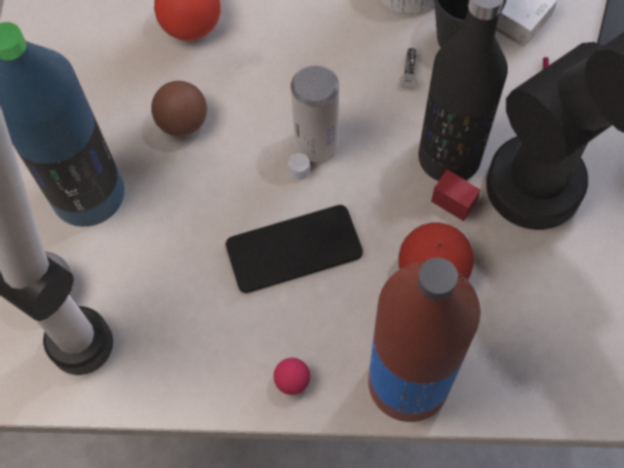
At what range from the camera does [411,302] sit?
0.76 metres

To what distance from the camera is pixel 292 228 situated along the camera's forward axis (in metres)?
1.08

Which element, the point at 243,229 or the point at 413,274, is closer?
the point at 413,274

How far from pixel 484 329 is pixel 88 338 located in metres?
0.43

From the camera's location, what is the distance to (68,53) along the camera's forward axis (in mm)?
1199

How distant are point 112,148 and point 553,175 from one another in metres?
0.52

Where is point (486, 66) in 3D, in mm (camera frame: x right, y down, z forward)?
(170, -164, 918)

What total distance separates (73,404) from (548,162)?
56.1 centimetres

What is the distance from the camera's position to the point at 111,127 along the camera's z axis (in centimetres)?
115.2

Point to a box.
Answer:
(525, 18)

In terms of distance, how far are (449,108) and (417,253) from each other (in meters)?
0.16

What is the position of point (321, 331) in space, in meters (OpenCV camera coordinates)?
(0.010, 0.107, 1.040)

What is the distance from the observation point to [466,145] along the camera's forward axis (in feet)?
3.37

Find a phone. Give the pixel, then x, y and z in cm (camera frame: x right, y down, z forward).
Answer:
(293,249), at (-2.1, 1.7, 107.2)

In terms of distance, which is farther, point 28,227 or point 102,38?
point 102,38

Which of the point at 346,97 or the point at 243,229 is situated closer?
the point at 243,229

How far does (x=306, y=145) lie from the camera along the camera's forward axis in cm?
109.0

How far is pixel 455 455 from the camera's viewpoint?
171.8 centimetres

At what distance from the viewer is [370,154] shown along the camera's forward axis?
44.47 inches
